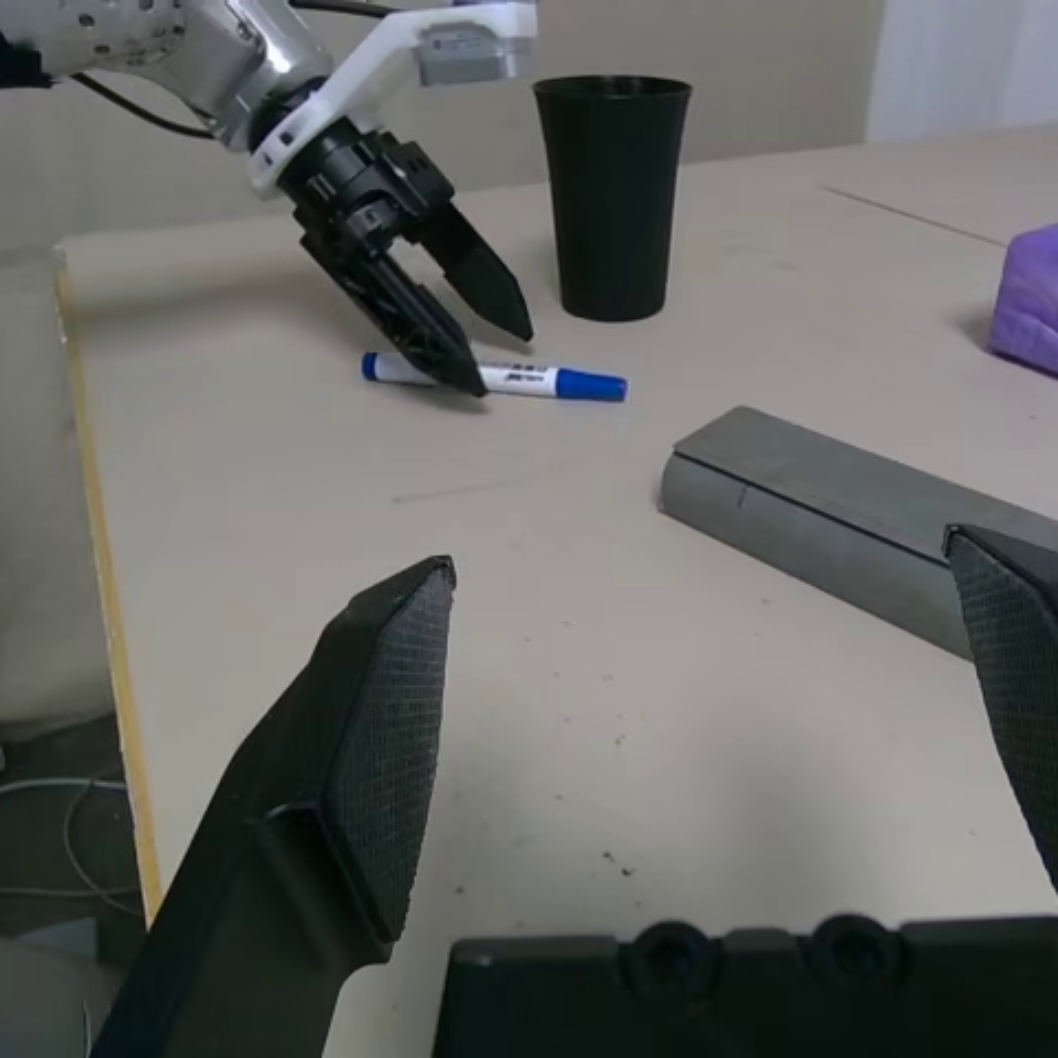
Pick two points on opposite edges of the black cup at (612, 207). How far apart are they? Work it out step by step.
Real size ~ 13.7 cm
Edges: (612, 76), (612, 322)
Size in the image = 322 - 76 = 246 px
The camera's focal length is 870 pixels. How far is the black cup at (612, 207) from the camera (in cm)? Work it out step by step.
Distance from the camera = focal length * real size / size in the image = 870 * 13.7 / 246 = 48.5 cm
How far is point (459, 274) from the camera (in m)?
0.431
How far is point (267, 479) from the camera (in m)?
0.351
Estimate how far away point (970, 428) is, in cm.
39.4
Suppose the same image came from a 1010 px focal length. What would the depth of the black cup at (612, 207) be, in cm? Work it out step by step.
Distance from the camera = focal length * real size / size in the image = 1010 * 13.7 / 246 = 56.2 cm
